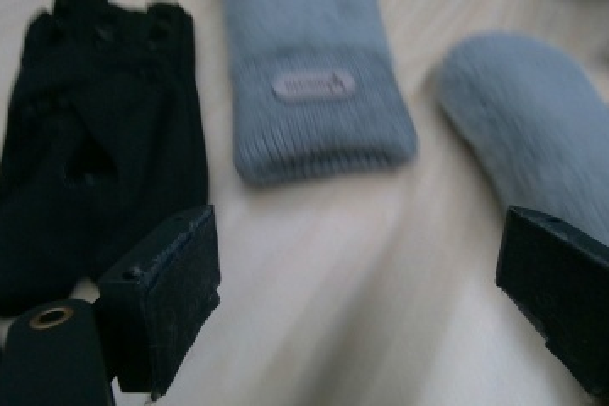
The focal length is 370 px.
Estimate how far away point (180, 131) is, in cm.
17.8
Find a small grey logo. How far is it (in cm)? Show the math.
Position in the image: (305, 85)
Edges: (273, 87), (354, 83)
Size in the image = sqrt((354 - 273)^2 + (87 - 83)^2) = 81 px
Actual size: about 3.8 cm
Distance from the camera = focal length * actual size / size in the image = 370 * 3.8 / 81 = 17.4 cm
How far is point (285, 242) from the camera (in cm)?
16.5
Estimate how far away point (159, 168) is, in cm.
16.5
